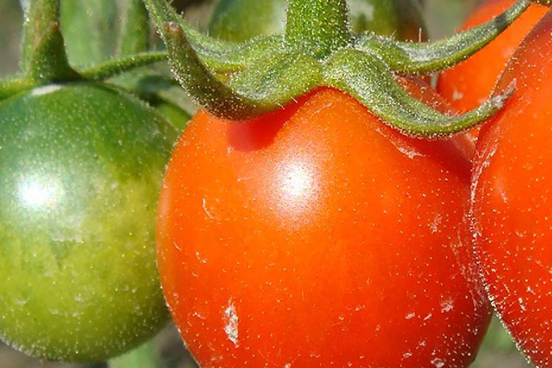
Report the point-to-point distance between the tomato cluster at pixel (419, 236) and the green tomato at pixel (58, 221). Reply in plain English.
Measured point to point, the tomato cluster at pixel (419, 236) and the green tomato at pixel (58, 221) are 1.4 inches apart.
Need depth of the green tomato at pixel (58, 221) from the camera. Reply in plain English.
The depth at the green tomato at pixel (58, 221) is 5.6 inches.
